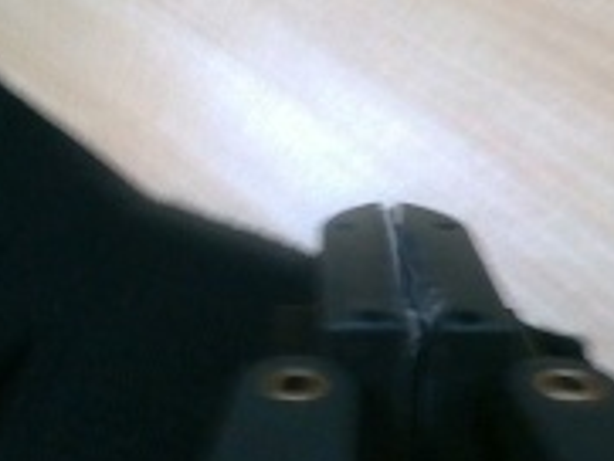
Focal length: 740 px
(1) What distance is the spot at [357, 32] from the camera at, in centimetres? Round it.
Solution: 20 cm
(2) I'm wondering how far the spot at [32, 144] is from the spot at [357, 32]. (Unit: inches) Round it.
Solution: 3 in
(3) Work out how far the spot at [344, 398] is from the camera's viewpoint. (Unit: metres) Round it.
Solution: 0.07 m
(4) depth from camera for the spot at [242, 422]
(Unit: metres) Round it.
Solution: 0.07 m
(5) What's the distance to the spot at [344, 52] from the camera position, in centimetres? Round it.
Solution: 19 cm
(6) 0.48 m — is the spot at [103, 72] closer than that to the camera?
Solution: yep
